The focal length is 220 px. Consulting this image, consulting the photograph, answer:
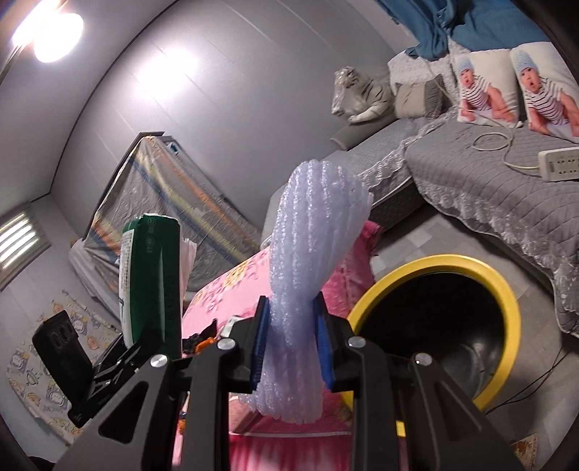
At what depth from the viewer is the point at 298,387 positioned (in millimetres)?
96

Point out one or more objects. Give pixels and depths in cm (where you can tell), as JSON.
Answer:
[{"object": "power strip", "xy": [559, 162]}, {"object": "white foam net sleeve", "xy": [312, 254]}, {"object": "grey bed", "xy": [487, 188]}, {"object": "yellow-rimmed bin", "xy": [433, 318], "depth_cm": 31.7}]

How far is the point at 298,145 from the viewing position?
6.181ft

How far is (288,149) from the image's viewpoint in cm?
189.9

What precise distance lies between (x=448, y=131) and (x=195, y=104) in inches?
79.91

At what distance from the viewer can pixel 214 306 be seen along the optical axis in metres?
0.704

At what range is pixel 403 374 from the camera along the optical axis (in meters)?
0.060

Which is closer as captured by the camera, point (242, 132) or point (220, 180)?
point (242, 132)

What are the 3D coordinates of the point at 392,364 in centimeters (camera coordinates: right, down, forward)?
(3.6, 4.2, 6.5)

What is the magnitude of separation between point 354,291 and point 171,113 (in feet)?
7.395

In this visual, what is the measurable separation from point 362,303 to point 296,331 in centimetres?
28.5

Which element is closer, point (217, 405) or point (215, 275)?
point (217, 405)

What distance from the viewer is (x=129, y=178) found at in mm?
1420

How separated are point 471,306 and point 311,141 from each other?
1.920 meters

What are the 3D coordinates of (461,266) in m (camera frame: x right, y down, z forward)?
(0.261, 0.031, 0.262)

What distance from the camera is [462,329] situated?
27.2 cm

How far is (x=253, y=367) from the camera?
0.226 ft

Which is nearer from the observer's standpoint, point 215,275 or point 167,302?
point 167,302
